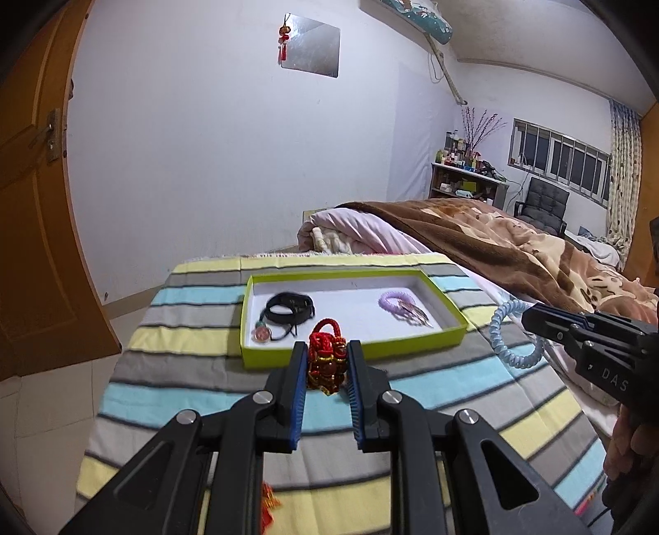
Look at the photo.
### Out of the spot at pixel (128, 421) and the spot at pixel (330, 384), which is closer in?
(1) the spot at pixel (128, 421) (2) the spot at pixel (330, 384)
(2) the spot at pixel (330, 384)

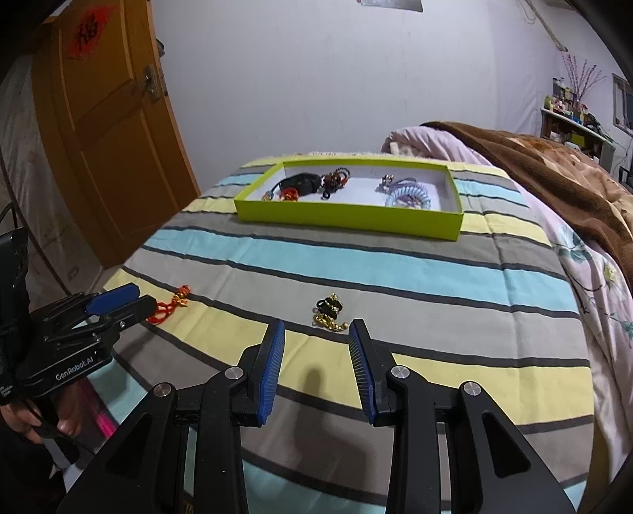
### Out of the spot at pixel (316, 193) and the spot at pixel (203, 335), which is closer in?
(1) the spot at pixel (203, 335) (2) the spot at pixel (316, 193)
(1) the spot at pixel (203, 335)

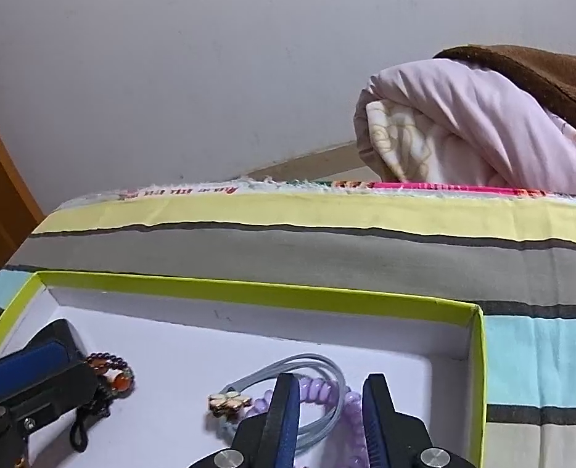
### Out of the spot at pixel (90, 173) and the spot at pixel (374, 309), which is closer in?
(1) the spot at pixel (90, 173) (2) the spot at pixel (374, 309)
(2) the spot at pixel (374, 309)

